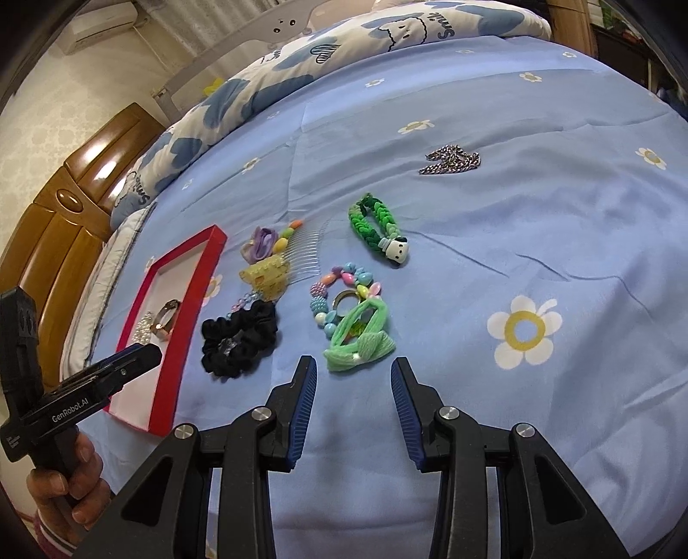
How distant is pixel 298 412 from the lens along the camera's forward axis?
0.281ft

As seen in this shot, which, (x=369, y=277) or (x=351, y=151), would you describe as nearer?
(x=369, y=277)

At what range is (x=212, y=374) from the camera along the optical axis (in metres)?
0.220

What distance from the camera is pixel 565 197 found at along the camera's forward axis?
15.8 cm

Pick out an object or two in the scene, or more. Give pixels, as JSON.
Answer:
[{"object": "green hair tie", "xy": [359, 339]}, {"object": "watch", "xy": [165, 320]}]

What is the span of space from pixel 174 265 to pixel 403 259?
40.1cm

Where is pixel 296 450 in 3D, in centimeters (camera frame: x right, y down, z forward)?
(-1.7, 5.0, 7.4)

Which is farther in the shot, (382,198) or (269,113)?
(269,113)

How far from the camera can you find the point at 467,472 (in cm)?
5.2

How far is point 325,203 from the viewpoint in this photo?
0.282 m

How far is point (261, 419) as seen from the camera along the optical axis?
7.5 centimetres

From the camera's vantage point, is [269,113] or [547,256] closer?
[547,256]

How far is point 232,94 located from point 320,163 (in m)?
0.709

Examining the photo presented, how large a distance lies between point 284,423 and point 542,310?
14.8cm

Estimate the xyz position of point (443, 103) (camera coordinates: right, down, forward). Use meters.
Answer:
(0.144, -0.292, 0.308)

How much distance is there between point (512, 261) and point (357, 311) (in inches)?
4.47

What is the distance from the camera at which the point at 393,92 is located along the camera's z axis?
390 millimetres

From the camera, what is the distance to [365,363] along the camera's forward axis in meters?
0.166
